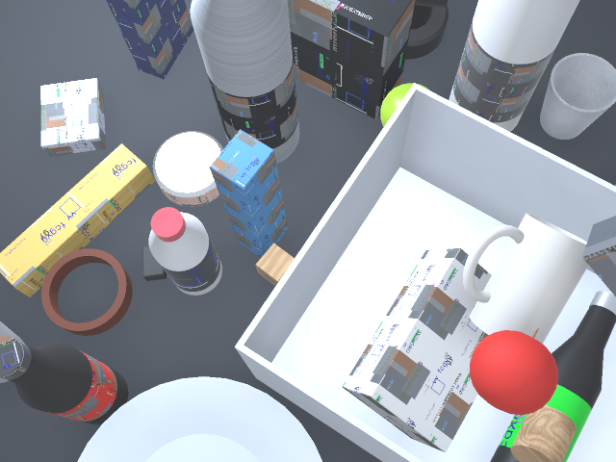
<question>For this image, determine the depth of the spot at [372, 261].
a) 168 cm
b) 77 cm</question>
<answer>b</answer>
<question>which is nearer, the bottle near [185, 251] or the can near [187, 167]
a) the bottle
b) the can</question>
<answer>a</answer>
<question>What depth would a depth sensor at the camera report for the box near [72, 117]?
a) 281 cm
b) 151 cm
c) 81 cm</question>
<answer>c</answer>
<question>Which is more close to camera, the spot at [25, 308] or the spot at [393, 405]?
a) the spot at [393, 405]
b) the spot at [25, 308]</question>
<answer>a</answer>
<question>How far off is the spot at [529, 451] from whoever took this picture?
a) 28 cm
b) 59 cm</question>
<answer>b</answer>
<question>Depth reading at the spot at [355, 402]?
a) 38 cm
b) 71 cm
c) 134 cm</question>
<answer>b</answer>
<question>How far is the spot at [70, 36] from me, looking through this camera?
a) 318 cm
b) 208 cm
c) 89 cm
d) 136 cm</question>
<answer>c</answer>
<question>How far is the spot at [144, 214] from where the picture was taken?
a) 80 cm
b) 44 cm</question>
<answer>a</answer>
